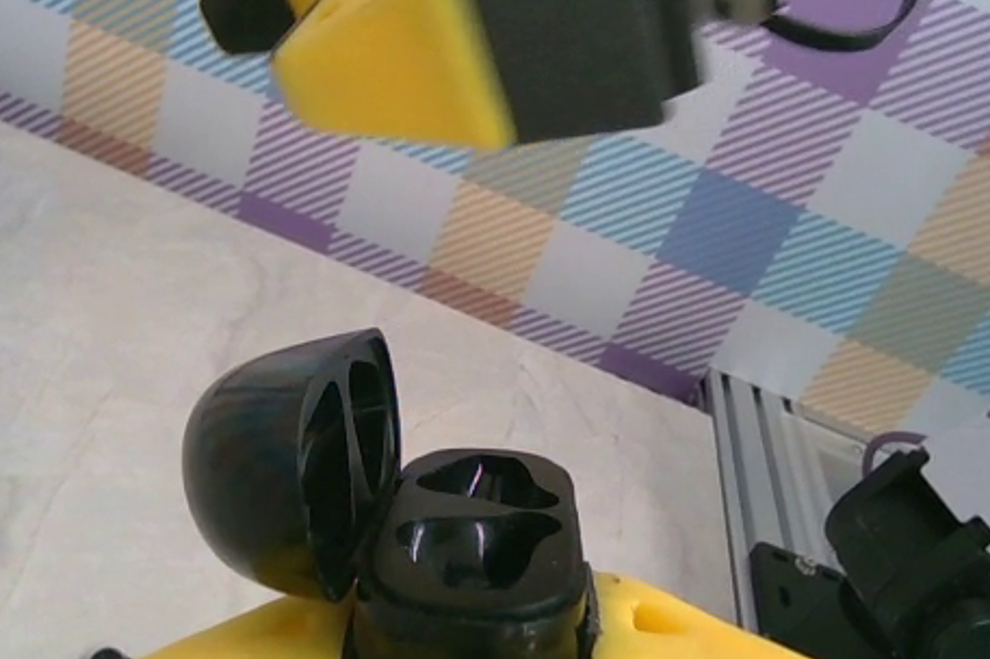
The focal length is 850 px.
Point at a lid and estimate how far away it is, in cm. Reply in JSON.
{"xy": [289, 456], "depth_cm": 6.8}
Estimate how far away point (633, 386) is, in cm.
68.2
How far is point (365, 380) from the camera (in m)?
0.095
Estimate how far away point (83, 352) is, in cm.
49.9
